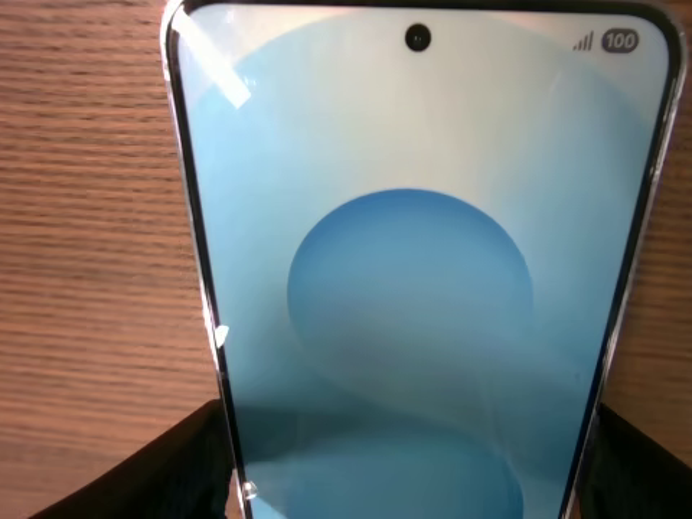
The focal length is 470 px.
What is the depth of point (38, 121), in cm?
8.6
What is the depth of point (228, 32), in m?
0.068
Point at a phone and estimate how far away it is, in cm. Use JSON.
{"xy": [424, 137], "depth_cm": 7.2}
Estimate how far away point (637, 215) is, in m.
0.075
